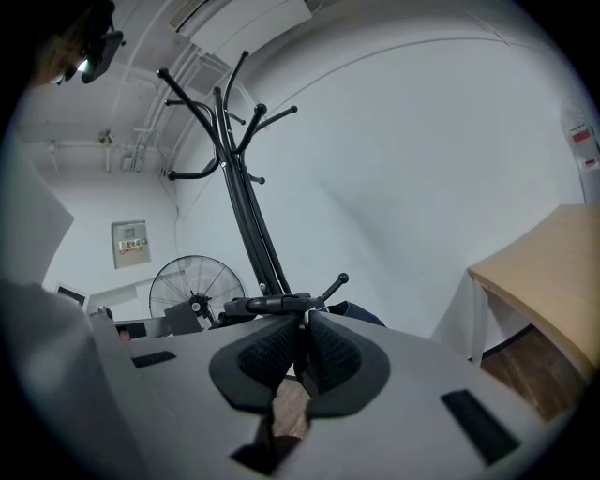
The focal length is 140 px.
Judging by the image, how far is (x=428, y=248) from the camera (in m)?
0.569

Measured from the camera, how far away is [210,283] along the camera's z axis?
1063 mm

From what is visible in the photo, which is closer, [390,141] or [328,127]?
[390,141]

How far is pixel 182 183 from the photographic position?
163.4cm

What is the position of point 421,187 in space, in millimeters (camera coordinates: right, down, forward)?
(592, -265, 552)

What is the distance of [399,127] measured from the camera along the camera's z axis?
543mm

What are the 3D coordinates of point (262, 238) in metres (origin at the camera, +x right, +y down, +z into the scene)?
(-0.073, -0.004, 0.261)

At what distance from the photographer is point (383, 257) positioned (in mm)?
675

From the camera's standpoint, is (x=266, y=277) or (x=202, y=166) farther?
(x=202, y=166)

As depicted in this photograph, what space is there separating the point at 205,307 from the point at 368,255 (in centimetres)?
132.3

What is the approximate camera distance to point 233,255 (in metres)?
1.185

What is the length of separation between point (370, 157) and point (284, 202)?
57.4 cm

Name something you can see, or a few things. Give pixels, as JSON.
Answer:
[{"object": "strap", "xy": [266, 305]}]

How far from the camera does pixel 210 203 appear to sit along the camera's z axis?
1294 millimetres

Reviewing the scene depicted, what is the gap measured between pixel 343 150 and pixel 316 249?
59.4cm

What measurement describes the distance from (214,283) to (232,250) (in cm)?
32.7

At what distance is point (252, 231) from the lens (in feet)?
0.829

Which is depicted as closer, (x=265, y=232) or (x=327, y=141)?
(x=265, y=232)
